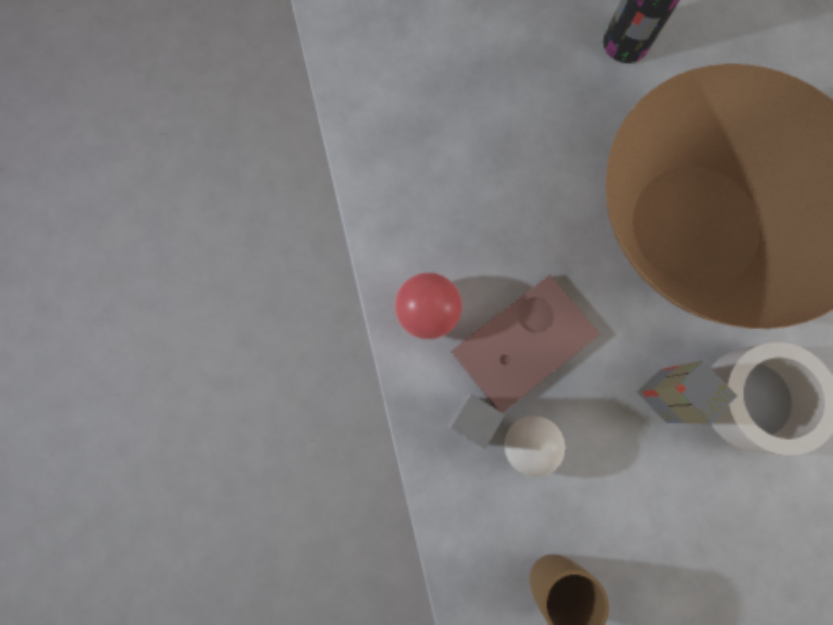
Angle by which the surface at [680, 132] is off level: 54 deg
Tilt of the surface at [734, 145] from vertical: 38 deg
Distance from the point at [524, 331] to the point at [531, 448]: 123 mm
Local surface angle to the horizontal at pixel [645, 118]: 63 deg
